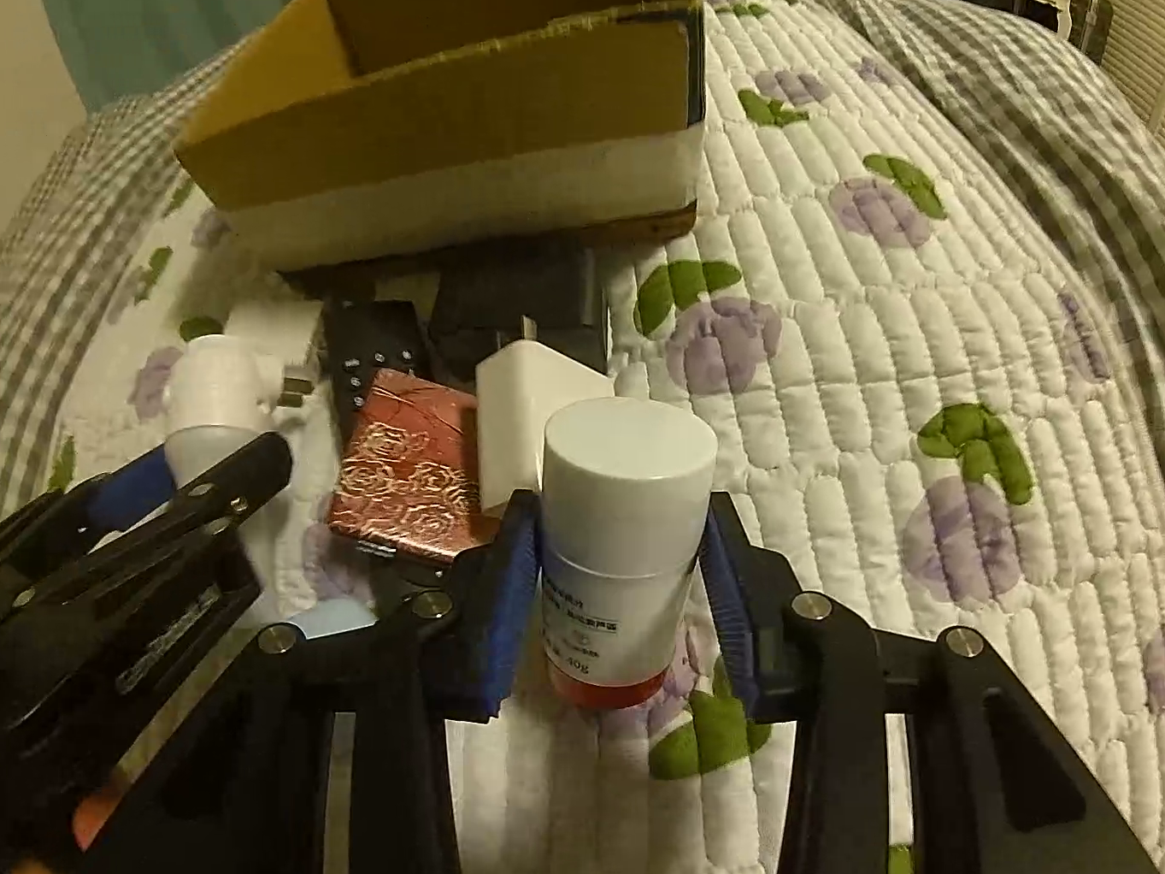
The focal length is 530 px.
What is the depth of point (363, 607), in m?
0.143
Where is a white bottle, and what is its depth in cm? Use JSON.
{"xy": [622, 530], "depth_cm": 8.9}
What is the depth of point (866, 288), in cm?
18.9
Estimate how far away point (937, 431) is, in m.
0.158
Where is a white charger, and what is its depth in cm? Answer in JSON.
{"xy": [528, 410], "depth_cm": 15.2}
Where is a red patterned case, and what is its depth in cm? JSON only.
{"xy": [408, 470], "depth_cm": 15.9}
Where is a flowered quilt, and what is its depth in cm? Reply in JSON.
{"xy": [921, 393], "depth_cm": 16.5}
